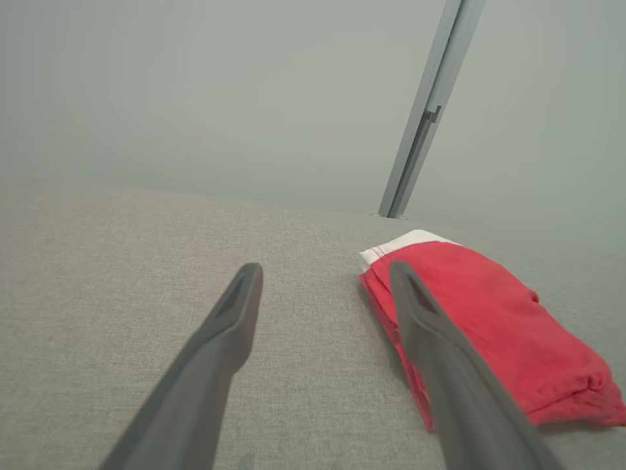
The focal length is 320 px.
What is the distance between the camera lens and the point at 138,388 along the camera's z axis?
0.620 feet

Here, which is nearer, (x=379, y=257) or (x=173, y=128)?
(x=379, y=257)

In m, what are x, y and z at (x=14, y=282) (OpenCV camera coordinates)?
(-0.219, 0.035, 0.241)

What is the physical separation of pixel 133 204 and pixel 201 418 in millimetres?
364

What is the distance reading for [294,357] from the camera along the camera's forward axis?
221 mm

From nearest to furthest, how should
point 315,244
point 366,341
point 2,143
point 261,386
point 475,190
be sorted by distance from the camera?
point 261,386 < point 366,341 < point 315,244 < point 2,143 < point 475,190

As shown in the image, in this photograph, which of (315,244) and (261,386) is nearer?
(261,386)

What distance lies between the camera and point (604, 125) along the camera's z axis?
69.9cm

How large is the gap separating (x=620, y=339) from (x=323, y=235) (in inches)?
12.66

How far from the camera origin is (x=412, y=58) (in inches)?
23.36

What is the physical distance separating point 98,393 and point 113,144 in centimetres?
55.8

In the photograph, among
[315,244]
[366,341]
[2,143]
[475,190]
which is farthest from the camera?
[475,190]

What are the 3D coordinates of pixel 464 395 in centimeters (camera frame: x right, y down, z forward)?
(3.0, 3.1, 6.2)

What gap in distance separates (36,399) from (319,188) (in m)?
0.593

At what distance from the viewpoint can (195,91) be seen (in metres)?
0.580

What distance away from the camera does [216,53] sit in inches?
21.70

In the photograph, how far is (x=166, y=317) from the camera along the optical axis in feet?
0.769

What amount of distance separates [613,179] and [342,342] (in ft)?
3.145

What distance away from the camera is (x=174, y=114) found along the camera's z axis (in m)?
0.596

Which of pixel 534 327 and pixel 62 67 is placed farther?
pixel 62 67

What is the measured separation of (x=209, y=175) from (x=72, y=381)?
527 millimetres

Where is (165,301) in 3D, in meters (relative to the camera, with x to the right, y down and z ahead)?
(-0.110, 0.050, 0.247)

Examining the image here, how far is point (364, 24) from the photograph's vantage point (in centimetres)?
55.4
